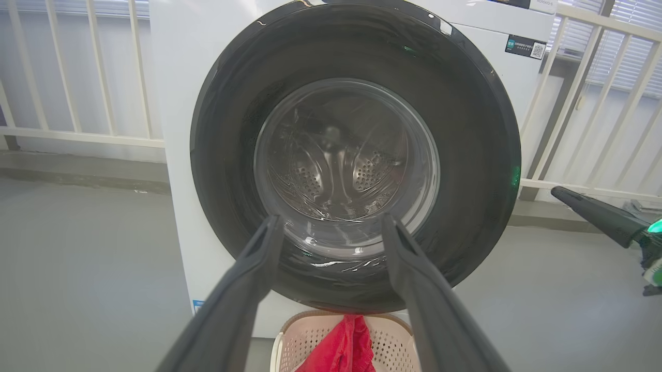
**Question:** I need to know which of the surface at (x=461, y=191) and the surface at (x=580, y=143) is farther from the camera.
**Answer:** surface at (x=580, y=143)

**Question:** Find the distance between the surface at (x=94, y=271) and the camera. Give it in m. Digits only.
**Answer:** 0.77

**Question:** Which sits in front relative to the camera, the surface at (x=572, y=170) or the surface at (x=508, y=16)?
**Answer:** surface at (x=508, y=16)

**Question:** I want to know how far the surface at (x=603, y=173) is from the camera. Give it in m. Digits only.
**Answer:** 1.41

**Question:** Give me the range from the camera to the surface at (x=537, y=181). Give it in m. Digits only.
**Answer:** 1.43

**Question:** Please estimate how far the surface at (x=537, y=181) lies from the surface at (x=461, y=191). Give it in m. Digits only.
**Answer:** 1.44

